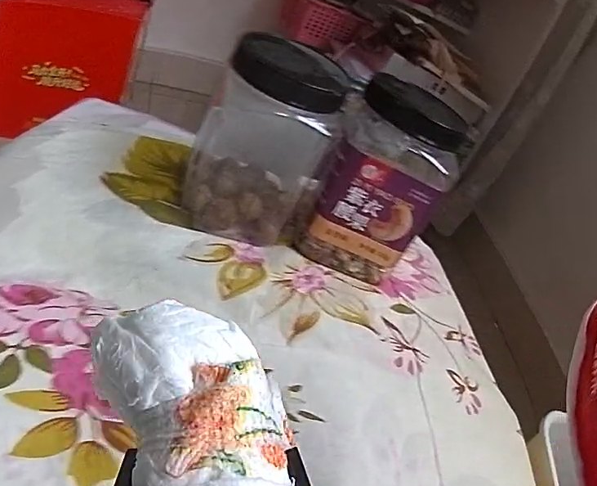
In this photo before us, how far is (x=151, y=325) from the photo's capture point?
0.344 feet

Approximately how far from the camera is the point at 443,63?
3.004ft

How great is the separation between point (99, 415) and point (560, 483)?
551 mm

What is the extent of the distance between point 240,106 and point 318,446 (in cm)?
23.9

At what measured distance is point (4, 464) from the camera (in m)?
0.210

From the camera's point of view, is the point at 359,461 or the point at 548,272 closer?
the point at 359,461

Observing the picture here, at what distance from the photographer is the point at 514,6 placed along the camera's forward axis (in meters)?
0.944

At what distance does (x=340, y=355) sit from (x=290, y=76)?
207 millimetres

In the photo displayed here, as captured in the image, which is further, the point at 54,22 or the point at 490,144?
the point at 490,144

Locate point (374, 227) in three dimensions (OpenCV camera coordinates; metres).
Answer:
(0.064, -0.014, 0.425)

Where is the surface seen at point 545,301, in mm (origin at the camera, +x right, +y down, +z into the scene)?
(503, 94, 927)

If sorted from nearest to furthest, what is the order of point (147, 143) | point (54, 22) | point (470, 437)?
point (470, 437) < point (147, 143) < point (54, 22)

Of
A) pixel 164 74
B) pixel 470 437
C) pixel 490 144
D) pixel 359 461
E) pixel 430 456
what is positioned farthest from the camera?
pixel 164 74

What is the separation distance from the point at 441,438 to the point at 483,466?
1.84 inches

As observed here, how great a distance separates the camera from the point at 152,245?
0.382 m

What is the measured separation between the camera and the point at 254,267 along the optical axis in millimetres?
409

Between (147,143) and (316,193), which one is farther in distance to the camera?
(147,143)

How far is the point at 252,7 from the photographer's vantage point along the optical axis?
45.13 inches

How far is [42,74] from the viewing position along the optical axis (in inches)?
30.53

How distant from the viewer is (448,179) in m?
0.401

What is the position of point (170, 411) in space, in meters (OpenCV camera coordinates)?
(-0.026, 0.034, 0.095)

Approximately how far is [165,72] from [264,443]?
48.92 inches

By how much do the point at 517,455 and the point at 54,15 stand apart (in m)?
0.883
